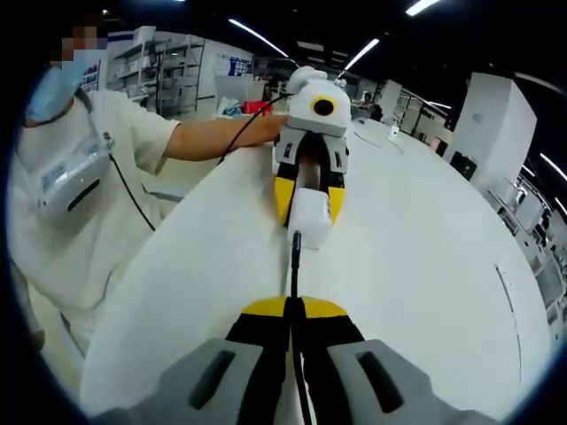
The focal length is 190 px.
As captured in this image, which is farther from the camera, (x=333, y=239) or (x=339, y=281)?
(x=333, y=239)

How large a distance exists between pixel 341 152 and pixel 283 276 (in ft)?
0.530

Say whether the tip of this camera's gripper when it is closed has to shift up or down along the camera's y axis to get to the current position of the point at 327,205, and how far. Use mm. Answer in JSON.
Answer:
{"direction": "up", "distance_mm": 65}

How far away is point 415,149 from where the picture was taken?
0.859 m

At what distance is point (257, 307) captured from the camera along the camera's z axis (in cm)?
9.2

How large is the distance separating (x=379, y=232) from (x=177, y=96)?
5.149m

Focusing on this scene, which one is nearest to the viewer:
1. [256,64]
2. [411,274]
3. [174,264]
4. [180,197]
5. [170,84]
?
[174,264]

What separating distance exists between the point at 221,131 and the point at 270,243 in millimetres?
263

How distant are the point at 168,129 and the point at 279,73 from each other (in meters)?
6.764

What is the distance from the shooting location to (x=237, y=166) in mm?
270

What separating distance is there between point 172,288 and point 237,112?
156.0 centimetres

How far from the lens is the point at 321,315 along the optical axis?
0.087 metres

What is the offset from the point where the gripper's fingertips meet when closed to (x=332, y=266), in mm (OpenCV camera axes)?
(24, -9, 39)

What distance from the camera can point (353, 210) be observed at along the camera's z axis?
0.793 ft

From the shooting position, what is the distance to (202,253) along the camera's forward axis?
14.6 centimetres

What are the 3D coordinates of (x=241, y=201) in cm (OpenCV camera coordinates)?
(-6.1, -1.6, 21.0)

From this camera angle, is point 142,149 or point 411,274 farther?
point 142,149

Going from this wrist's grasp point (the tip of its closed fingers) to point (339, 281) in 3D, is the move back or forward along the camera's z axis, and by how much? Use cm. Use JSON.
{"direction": "forward", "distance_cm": 2.7}

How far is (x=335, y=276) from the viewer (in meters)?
0.158

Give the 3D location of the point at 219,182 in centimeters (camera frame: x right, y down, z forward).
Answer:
(-9.9, -4.3, 23.0)

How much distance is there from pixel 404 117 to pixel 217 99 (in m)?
6.423

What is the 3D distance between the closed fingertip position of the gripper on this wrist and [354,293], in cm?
4.7

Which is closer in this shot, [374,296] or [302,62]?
[374,296]

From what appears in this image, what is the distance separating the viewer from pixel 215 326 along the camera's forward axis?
104 millimetres

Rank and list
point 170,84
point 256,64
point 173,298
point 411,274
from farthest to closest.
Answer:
point 256,64
point 170,84
point 411,274
point 173,298

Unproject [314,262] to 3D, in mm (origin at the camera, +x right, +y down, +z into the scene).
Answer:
(18, 42, 165)

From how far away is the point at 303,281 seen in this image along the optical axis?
149mm
